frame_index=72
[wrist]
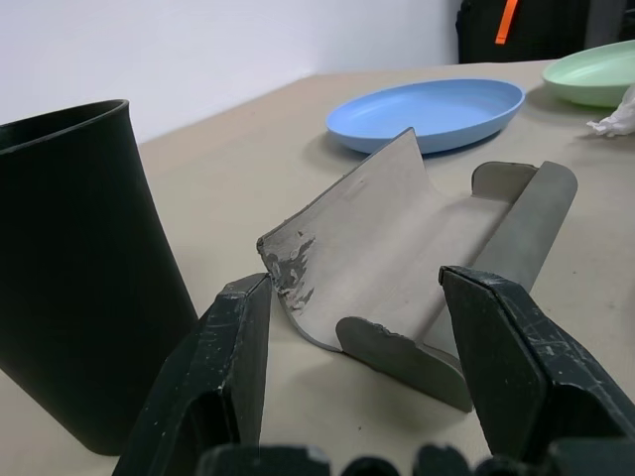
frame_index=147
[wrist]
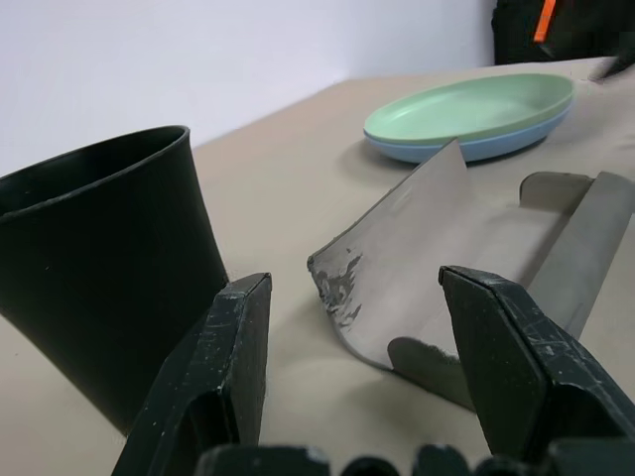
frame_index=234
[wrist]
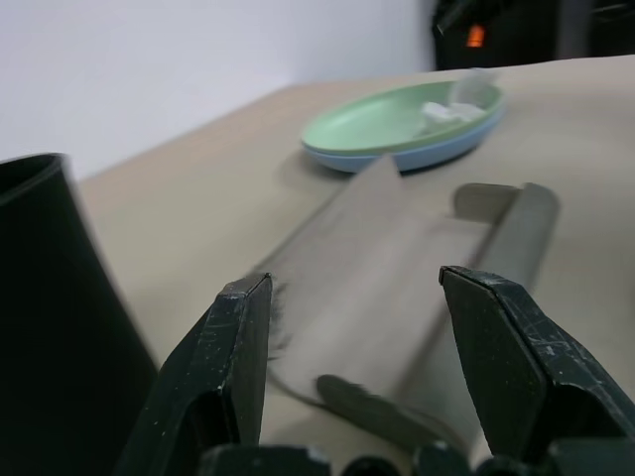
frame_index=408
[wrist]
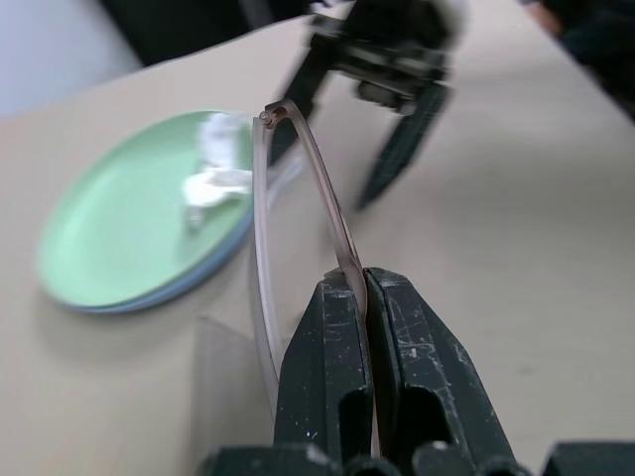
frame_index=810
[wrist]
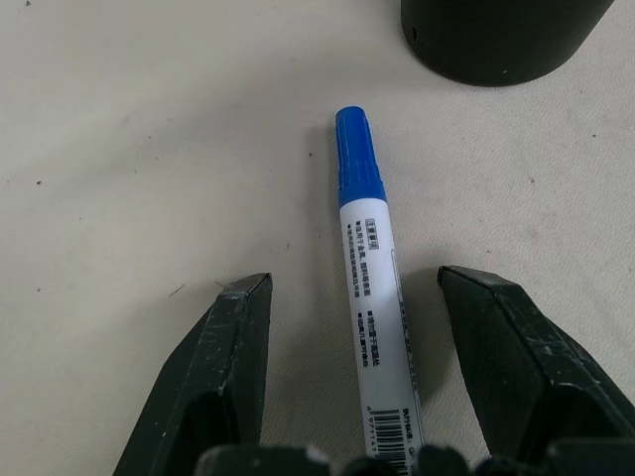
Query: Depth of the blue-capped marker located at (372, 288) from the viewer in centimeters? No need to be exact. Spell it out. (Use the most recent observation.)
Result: ten centimetres
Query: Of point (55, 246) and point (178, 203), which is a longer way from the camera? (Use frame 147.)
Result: point (178, 203)
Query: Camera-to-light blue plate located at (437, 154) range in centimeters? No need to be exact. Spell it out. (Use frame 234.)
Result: thirty-three centimetres
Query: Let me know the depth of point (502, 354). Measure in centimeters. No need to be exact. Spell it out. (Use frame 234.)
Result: seven centimetres
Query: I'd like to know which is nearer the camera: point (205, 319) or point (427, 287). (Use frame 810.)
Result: point (205, 319)
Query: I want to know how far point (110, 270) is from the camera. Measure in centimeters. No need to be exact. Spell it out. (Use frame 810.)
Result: thirteen centimetres
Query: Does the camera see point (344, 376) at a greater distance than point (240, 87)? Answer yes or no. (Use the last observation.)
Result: no
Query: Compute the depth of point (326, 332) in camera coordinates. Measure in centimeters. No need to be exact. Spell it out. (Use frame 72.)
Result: nineteen centimetres
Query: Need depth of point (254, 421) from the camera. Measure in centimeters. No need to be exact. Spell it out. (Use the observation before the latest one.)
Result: nineteen centimetres
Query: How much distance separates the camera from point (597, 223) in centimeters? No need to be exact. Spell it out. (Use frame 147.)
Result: nineteen centimetres
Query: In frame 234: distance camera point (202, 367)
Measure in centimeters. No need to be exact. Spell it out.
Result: six centimetres
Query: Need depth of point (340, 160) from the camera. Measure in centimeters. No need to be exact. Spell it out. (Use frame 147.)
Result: forty-five centimetres
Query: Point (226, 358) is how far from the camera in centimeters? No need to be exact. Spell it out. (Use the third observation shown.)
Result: six centimetres
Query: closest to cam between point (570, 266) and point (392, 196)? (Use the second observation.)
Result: point (570, 266)
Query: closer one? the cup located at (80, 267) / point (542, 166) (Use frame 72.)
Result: the cup located at (80, 267)
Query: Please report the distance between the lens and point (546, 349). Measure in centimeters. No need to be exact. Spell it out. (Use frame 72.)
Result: six centimetres
